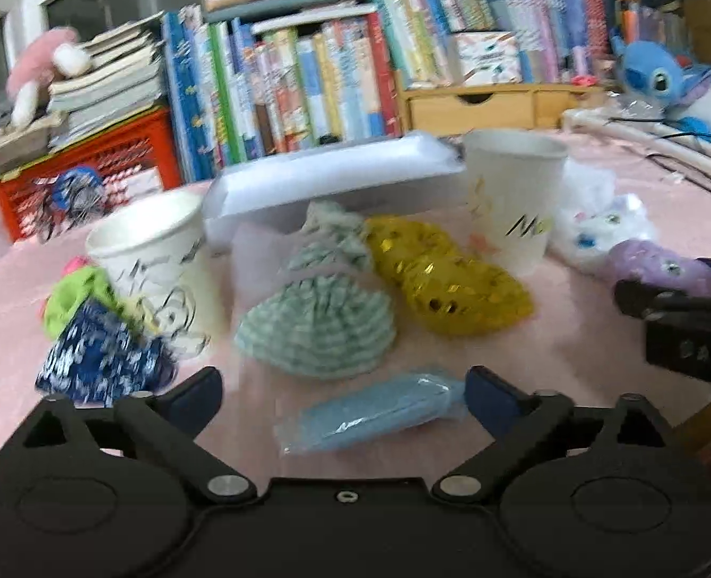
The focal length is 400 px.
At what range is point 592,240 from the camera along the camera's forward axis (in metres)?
0.23

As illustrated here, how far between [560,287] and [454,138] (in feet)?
1.43

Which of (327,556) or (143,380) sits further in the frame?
(143,380)

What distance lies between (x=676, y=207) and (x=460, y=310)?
1.111 feet

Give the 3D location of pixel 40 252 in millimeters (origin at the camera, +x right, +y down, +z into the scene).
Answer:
(-480, -51, 462)

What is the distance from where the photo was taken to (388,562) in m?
0.04

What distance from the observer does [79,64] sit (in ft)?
1.39

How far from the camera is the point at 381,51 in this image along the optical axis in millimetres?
552

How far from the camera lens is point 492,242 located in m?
0.25

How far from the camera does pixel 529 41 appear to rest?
1.857 ft

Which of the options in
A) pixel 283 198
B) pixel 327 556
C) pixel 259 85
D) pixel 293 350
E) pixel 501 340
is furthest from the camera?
pixel 259 85

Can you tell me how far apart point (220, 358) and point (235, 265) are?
6.6 cm

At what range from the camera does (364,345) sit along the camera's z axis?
0.19 metres

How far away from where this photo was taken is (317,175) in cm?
50.3

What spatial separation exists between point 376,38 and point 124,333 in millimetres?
564

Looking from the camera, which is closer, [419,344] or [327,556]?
[327,556]

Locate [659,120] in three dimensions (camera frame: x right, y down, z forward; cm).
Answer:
(51.5, -27.5, 47.4)

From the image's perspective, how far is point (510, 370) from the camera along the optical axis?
0.19 metres

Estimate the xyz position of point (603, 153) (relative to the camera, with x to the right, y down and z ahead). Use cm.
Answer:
(37.0, -19.7, 48.0)

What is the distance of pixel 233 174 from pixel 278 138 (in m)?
0.14

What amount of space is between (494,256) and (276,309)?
0.15 metres

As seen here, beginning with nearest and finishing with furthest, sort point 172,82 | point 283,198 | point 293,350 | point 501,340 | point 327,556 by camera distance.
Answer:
point 327,556 < point 293,350 < point 501,340 < point 283,198 < point 172,82

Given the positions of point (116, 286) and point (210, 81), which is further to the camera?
point (210, 81)
